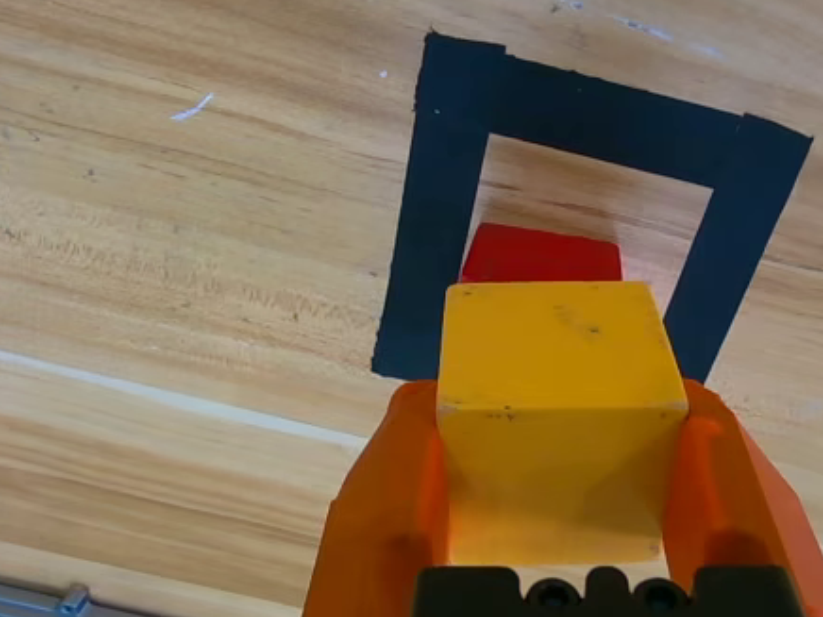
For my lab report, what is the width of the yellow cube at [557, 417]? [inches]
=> 1.5 in
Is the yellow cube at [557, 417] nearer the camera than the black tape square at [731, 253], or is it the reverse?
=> the yellow cube
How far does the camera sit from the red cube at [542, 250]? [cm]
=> 19.9 cm
